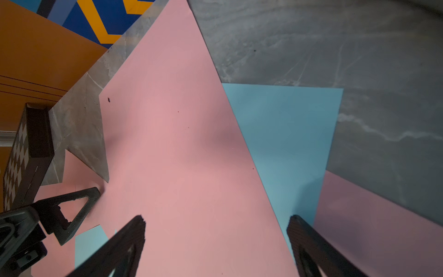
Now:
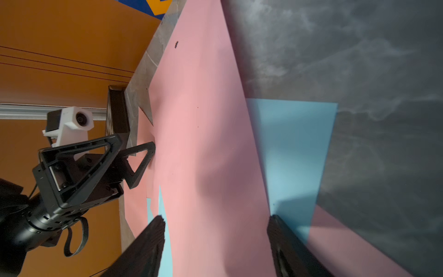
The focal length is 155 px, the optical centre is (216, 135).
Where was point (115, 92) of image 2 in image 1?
[35, 111]
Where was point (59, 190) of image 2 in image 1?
out of view
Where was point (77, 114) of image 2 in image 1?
out of view
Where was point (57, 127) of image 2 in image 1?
out of view
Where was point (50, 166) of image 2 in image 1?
out of view
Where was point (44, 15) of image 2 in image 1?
out of view
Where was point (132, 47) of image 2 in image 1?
[69, 66]
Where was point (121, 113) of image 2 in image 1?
[42, 134]
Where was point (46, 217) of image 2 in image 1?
out of view
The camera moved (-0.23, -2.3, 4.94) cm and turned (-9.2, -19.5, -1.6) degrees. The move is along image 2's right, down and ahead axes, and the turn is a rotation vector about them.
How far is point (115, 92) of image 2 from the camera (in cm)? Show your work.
In image 1: (35, 111)
Lens distortion: small
Without the rotation = (35, 111) rotated by (9.2, 19.5, 1.6) degrees = (124, 91)
Parallax in x = 124 - 115 = 9 px, too small to triangulate
Depth: about 46.8 cm
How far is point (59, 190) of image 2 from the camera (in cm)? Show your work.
In image 1: out of view, so can't triangulate
Depth: about 16.5 cm
